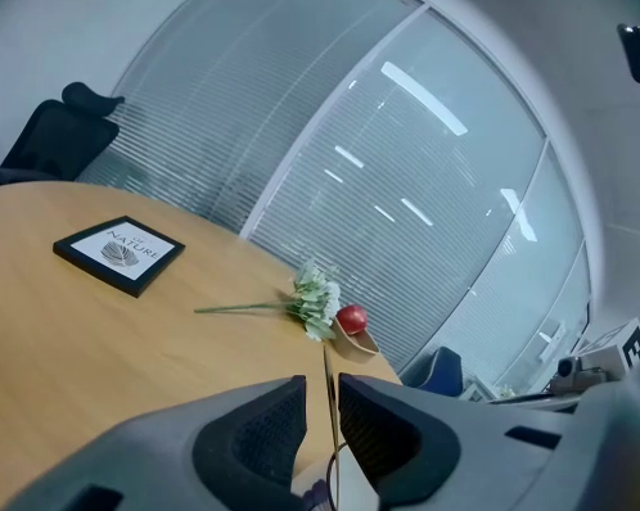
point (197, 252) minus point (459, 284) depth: -47.4cm
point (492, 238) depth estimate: 84.2cm
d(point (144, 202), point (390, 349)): 119.5cm
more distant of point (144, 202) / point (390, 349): point (390, 349)
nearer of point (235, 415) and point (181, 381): point (235, 415)
